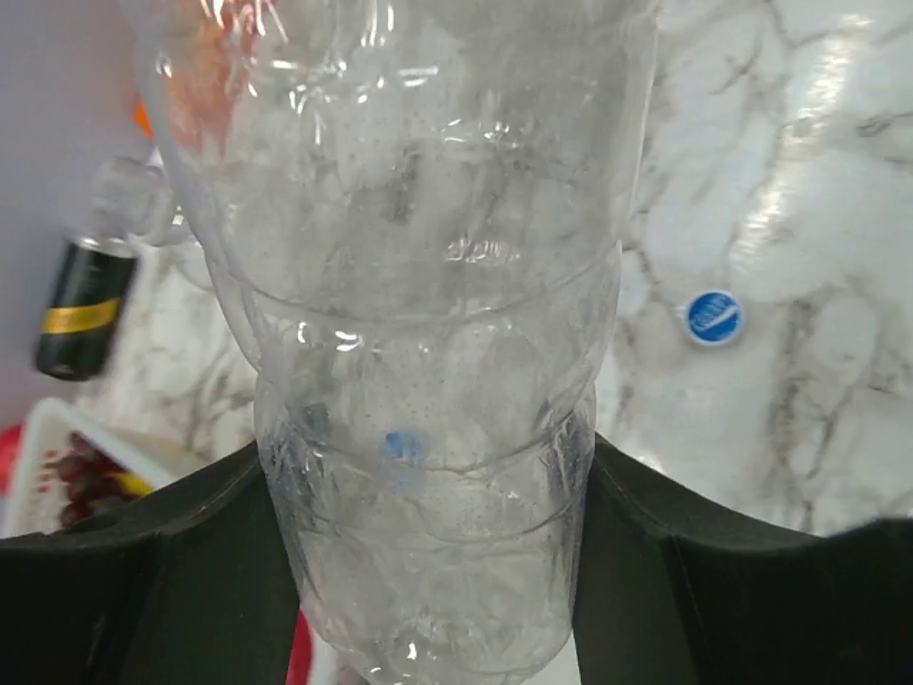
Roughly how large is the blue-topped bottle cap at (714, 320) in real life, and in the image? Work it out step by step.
Real span: about 2.7 cm
Endpoints: (714, 290), (714, 344)
Span in the image = 344 - 290 = 54 px
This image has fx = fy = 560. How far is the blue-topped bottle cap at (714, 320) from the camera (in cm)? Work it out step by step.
Distance from the camera = focal length * real span / span in the image = 560 * 2.7 / 54 = 28.0 cm
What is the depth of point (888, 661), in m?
0.04
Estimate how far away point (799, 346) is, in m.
0.27
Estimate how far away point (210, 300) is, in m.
0.50
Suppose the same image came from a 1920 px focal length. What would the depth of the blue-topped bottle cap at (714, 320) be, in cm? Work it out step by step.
Distance from the camera = focal length * real span / span in the image = 1920 * 2.7 / 54 = 96.0 cm
